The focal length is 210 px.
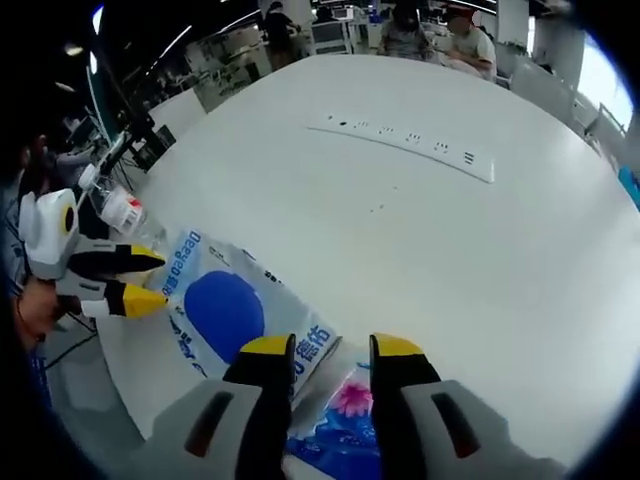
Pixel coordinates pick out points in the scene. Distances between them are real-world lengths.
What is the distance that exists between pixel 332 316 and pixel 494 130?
1.349ft

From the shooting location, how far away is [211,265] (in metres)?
0.20

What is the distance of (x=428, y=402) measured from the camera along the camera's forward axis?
4.8 centimetres

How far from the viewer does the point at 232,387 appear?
0.06 m

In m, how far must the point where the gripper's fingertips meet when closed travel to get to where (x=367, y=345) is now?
0.04

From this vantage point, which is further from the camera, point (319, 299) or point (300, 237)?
point (300, 237)

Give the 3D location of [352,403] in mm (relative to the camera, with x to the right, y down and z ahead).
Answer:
(16, 118, 121)

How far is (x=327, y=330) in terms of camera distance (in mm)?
148

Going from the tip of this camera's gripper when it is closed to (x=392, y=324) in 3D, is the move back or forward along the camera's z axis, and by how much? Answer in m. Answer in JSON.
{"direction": "forward", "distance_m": 0.030}

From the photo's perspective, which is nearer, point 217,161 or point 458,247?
point 458,247

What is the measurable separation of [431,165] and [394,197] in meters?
0.08

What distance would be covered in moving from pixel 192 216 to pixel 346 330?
0.864 ft

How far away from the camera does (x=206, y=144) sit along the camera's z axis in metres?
0.37

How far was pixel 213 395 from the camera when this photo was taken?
0.05 metres

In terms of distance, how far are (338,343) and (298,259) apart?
0.09 metres

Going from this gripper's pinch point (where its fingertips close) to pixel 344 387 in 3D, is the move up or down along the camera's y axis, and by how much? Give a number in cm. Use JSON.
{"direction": "down", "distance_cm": 5.1}

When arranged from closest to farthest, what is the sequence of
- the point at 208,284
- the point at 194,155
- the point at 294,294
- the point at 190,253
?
the point at 294,294 → the point at 208,284 → the point at 190,253 → the point at 194,155

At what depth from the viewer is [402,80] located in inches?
15.13

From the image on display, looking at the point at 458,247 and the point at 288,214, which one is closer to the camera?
the point at 458,247

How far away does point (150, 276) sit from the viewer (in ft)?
0.72

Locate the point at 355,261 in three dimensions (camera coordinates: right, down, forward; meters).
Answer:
(0.023, 0.017, 0.190)

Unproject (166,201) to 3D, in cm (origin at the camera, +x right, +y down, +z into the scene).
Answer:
(-30.7, -7.8, 30.3)

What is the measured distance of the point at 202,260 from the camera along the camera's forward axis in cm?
20.7

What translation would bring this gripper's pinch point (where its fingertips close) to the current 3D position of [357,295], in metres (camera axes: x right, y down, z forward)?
(0.012, -0.011, 0.047)

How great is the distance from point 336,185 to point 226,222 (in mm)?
143

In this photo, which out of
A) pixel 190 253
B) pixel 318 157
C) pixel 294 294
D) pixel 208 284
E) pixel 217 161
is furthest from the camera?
pixel 217 161

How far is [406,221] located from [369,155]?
110 mm
